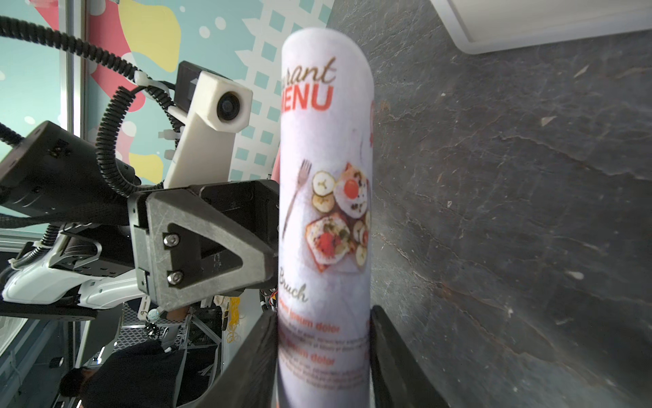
- Give an estimate of the distance between the roll at 325,212 and the spot at pixel 465,15. [inches] Round it.
= 7
- Distance of the roll at 325,212 from the lens? [inches] Round it.
= 3
- Please compute the straight-line distance between the spot at pixel 108,118 and the spot at pixel 547,217. [inches] Round it.
= 11
- Which is the closer of the two, the spot at pixel 465,15 or the spot at pixel 360,345?
= spot at pixel 360,345
